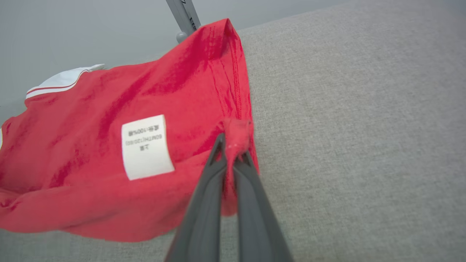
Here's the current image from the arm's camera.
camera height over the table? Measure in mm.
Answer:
Roughly 151 millimetres.
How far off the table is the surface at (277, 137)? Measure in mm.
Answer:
Roughly 0 millimetres.
